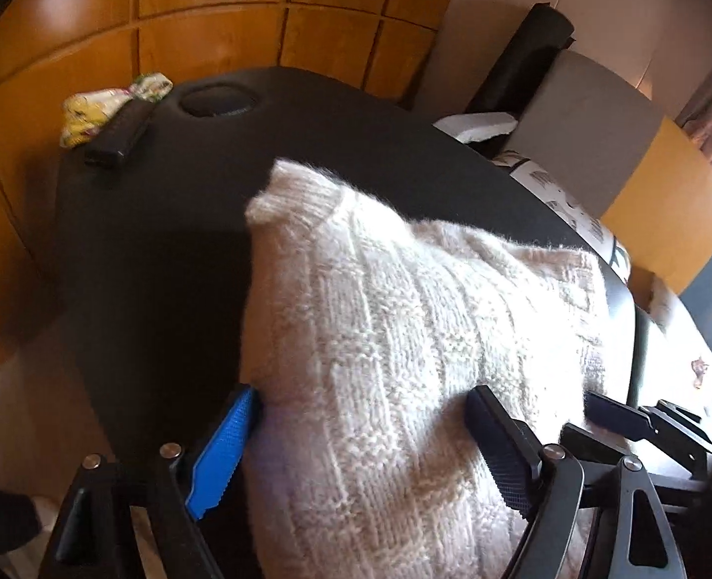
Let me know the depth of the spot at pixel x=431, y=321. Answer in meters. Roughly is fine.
0.12 m
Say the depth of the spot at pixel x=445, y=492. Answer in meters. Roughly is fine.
0.08 m
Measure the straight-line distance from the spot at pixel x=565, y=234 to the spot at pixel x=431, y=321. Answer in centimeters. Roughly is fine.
33 cm
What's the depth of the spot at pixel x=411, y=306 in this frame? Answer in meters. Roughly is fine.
0.12 m
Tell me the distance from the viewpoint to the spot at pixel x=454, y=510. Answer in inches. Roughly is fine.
3 in
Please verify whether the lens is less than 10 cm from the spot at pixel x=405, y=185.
no
